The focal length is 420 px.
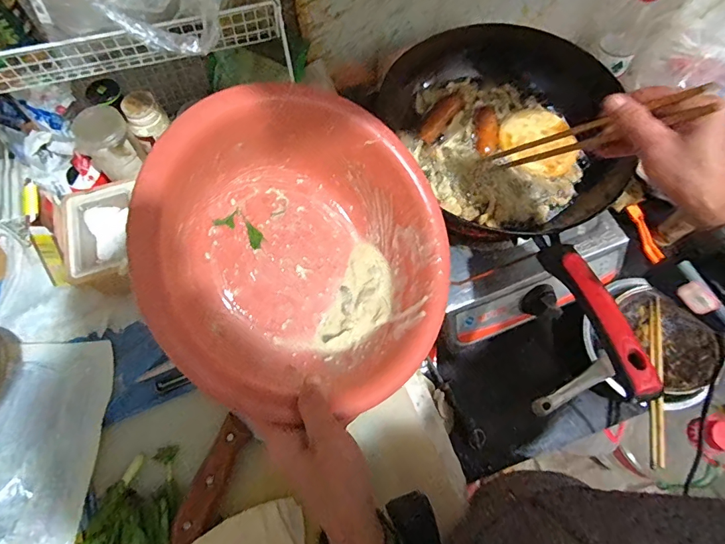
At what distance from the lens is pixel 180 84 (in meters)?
0.59

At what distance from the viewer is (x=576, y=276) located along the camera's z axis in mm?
434

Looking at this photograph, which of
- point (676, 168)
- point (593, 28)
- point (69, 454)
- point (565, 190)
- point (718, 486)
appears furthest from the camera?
point (718, 486)

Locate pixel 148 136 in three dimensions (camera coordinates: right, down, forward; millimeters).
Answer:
(-268, -170, 505)

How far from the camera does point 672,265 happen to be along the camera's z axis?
1.208 ft

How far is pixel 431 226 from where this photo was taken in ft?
1.37

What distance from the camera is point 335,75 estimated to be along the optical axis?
664 millimetres

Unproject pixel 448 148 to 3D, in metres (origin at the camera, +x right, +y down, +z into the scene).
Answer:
(0.118, -0.172, 0.582)

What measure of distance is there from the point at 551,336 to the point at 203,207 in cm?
55.1

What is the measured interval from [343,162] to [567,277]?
260 millimetres

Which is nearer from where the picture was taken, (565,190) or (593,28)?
(565,190)

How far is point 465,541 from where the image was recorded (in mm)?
385

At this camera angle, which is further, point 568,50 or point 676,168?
point 568,50

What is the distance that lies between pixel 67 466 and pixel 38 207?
0.892ft

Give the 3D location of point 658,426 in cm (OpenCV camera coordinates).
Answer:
(39.7, 20.8, 58.1)

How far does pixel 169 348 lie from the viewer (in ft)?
0.90

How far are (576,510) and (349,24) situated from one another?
2.081ft

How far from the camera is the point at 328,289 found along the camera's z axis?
430mm

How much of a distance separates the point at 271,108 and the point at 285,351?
221mm

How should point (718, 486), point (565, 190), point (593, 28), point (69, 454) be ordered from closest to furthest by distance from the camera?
point (69, 454) → point (565, 190) → point (593, 28) → point (718, 486)

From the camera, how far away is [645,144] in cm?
35.5

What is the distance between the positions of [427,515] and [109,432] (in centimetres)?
35.2
